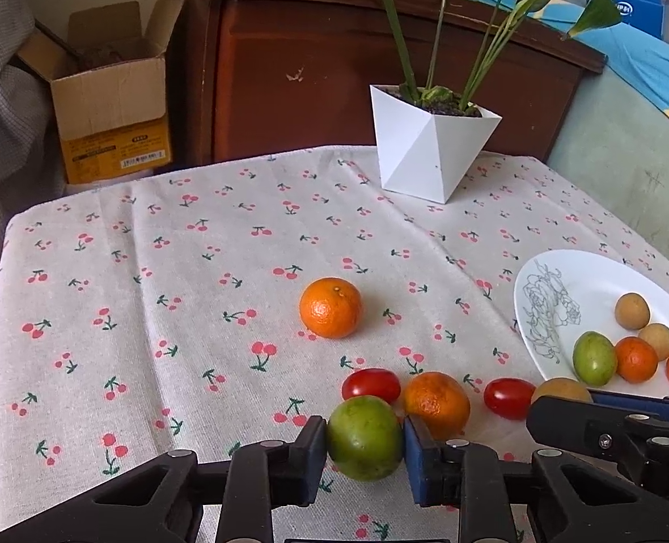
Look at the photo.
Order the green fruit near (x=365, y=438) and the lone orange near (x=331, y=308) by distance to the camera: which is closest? The nearer one is the green fruit.
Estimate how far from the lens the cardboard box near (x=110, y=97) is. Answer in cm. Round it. 37 cm.
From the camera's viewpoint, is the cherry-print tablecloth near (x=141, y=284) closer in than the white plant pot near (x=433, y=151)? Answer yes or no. yes
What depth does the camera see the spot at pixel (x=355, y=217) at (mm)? I'd estimate 319 mm.
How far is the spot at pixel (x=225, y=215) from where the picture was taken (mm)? It's 296 mm away.
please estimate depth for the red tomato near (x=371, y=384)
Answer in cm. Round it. Maybe 18 cm.
